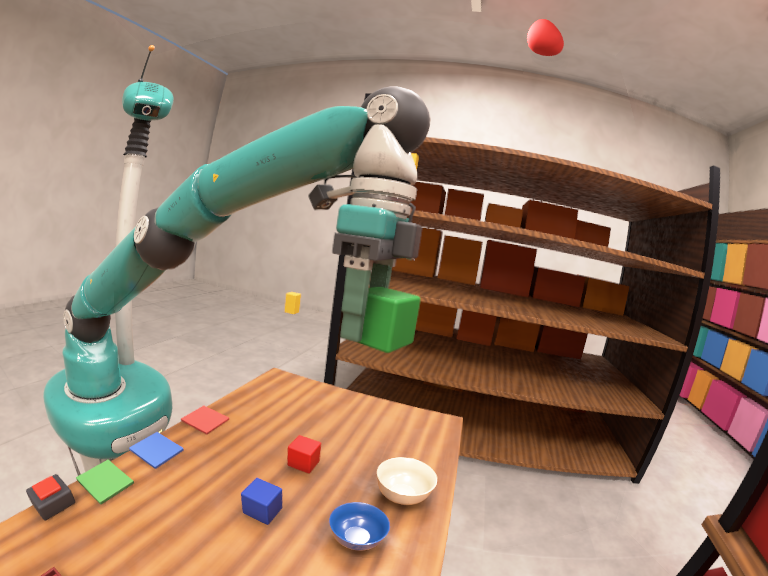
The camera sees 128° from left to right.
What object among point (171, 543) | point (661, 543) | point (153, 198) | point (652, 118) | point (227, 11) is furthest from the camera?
point (153, 198)

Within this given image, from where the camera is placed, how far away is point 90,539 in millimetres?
289

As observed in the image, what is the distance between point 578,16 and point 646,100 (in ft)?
6.80

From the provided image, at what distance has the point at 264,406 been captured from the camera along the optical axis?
33.91 inches

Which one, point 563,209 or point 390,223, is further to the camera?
point 563,209

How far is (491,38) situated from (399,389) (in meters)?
4.14

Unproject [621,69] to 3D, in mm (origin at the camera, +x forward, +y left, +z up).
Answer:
(2998, -3017, 2776)

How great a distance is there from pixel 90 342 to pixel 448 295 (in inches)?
70.48

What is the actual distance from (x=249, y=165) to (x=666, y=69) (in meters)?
4.87

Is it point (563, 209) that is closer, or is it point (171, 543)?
point (171, 543)

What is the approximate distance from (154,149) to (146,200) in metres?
0.82

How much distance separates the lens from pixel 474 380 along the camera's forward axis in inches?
75.73

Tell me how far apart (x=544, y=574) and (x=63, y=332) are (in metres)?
4.20

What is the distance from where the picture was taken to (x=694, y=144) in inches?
131.18

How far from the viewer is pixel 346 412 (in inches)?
36.07

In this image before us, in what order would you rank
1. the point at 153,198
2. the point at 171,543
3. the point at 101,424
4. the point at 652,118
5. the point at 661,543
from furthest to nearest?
the point at 153,198 → the point at 652,118 → the point at 661,543 → the point at 101,424 → the point at 171,543

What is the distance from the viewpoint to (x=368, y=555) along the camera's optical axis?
0.44m

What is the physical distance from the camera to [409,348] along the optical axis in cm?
235.8

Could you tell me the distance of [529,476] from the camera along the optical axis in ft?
5.82

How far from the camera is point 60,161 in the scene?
9.011ft

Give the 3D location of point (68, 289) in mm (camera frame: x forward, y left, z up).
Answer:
(3262, 4269, -20)

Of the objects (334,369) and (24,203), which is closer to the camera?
(334,369)

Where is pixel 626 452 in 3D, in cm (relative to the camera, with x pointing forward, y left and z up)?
(185.6, -175.9, -119.3)
